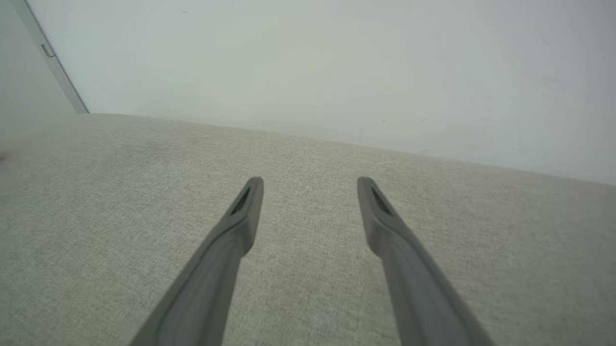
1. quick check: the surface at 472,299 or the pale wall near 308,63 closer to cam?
surface at 472,299
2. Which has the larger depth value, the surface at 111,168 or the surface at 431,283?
surface at 111,168
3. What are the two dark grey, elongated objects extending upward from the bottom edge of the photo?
They are the two fingers of a gripper.
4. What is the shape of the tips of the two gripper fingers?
The tips of the gripper fingers are rounded.
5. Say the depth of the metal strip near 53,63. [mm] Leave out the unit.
667
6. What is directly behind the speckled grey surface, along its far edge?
A pale wall.
